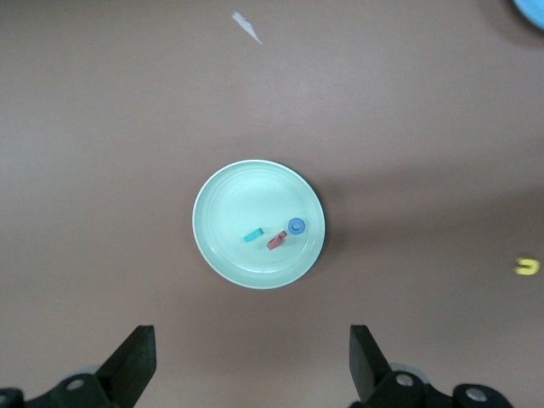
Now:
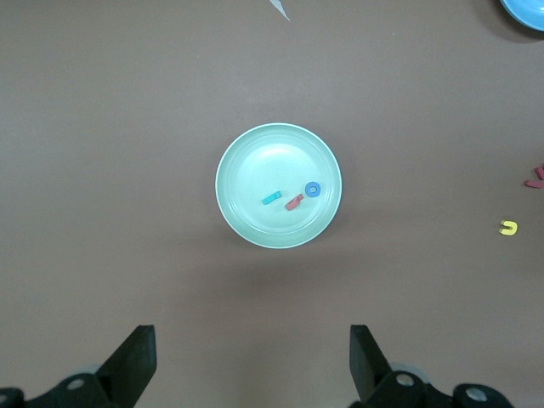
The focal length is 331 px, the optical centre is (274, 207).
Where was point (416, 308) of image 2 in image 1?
[417, 349]
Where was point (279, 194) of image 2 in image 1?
[260, 231]
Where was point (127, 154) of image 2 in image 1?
[107, 192]
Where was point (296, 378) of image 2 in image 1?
out of view
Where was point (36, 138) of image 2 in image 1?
[23, 179]
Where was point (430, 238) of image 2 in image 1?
[432, 276]
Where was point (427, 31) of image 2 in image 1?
[422, 44]
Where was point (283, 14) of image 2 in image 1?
[254, 36]
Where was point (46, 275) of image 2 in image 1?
[45, 308]
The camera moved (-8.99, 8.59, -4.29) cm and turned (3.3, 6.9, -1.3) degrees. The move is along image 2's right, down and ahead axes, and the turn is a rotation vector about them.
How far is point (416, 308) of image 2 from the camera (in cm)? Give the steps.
Same point in image 1: (417, 349)
Lens distortion: small
With the camera's turn undone = (417, 349) rotated by (-3.3, -6.9, 1.3) degrees = (372, 368)
Parallax in y = 368 − 308 = 60 px
Pixels from centre = 368 − 207 = 161 px
Depth = (focal length × move down − pixels from centre × move ahead) ÷ parallax = (331 × 8.59 − 161 × (-4.29)) ÷ 60 = (2843.29 − (-690.69)) ÷ 60 = 3533.98 ÷ 60 = 58.9 cm
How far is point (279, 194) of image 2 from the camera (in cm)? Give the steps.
Same point in image 1: (260, 231)
Lens distortion: small
With the camera's turn undone = (260, 231) rotated by (-3.3, -6.9, 1.3) degrees = (219, 250)
Parallax in x = 219 − 279 = -60 px
Pixels from centre = 219 − 274 = -55 px
Depth = (focal length × move right − pixels from centre × move ahead) ÷ parallax = (331 × (-8.99) − (-55) × (-4.29)) ÷ (-60) = (-2975.69 − 235.95) ÷ (-60) = -3211.64 ÷ (-60) = 53.5 cm
